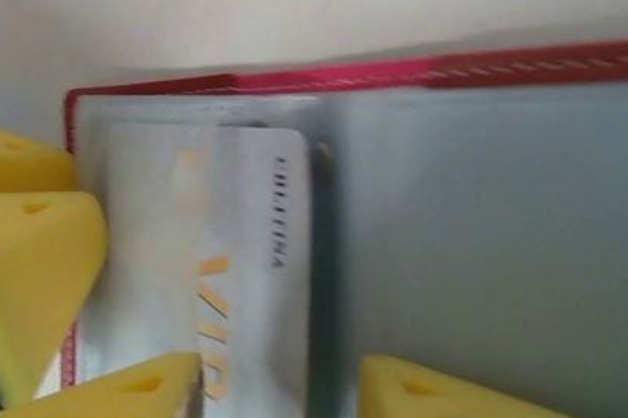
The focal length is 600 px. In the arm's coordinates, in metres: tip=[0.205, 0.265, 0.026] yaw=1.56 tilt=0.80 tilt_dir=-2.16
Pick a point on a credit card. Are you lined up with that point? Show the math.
Credit card: pixel (247, 259)
Spot straight below the gripper: (311, 368)
Gap right in the picture: about -0.015 m
Gap up in the picture: about 0.016 m
Picture right, in the arm's axes = (cos(yaw), sin(yaw)) = (cos(1.56), sin(1.56)) = (0.011, 1.000)
Picture up, in the arm's axes = (-sin(yaw), cos(yaw)) = (-1.000, 0.011)
Move = gap right * picture right + gap up * picture up = -0.015 * (0.011, 1.000) + 0.016 * (-1.000, 0.011) = (-0.016, -0.015) m
Target = tip + move = (0.205, 0.265) + (-0.016, -0.015) = (0.189, 0.250) m
Length of the move = sqrt((-0.016)^2 + (-0.015)^2) = 0.022 m
Lined up (within 0.02 m)? 0.022 >= 0.02, so no
